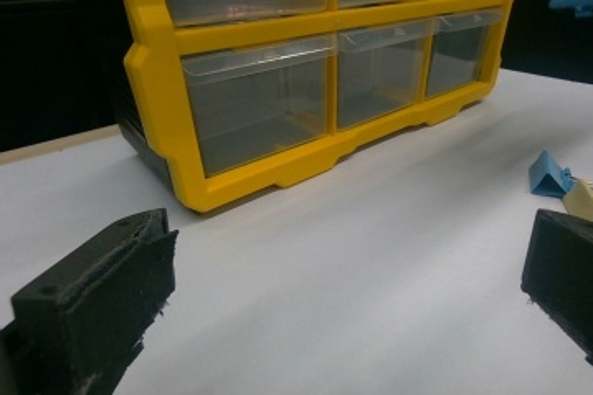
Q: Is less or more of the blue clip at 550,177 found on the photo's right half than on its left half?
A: More
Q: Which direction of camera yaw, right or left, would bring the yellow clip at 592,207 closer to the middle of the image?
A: Right
